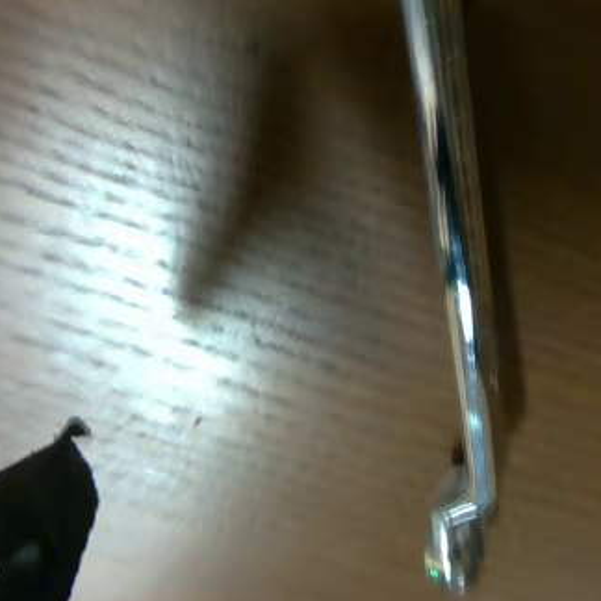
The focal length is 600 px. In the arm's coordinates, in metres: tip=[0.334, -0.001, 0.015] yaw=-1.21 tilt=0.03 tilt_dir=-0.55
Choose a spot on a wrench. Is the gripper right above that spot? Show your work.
Wrench: at (464, 282)
Spot straight below the gripper: (371, 384)
Error right in the image: about 0.016 m
Error up in the image: about 0.024 m
Image right, in the arm's axes = (cos(yaw), sin(yaw)) = (cos(-1.21), sin(-1.21)) = (0.353, -0.936)
Image up, in the arm's axes = (-sin(yaw), cos(yaw)) = (0.936, 0.353)
Move = error right * image right + error up * image up = 0.016 * (0.353, -0.936) + 0.024 * (0.936, 0.353) = (0.028, -0.007) m
New position = tip + move = (0.334, -0.001) + (0.028, -0.007) = (0.362, -0.008) m
Distance to move = sqrt(0.028^2 + (-0.007)^2) = 0.029 m
Lined up (within 0.02 m)? 0.029 >= 0.02, so no
